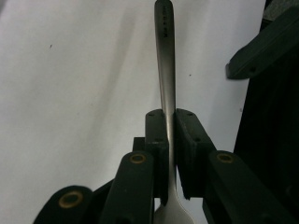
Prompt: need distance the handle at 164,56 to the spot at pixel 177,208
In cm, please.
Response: 7.2 cm

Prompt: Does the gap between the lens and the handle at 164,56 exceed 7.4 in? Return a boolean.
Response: false

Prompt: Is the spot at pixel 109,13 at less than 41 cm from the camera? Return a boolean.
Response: true

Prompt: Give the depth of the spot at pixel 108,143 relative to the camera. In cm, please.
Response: 17.4 cm

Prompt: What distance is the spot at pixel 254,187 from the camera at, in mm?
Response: 51 mm

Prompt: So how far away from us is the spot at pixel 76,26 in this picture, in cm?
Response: 18.8 cm

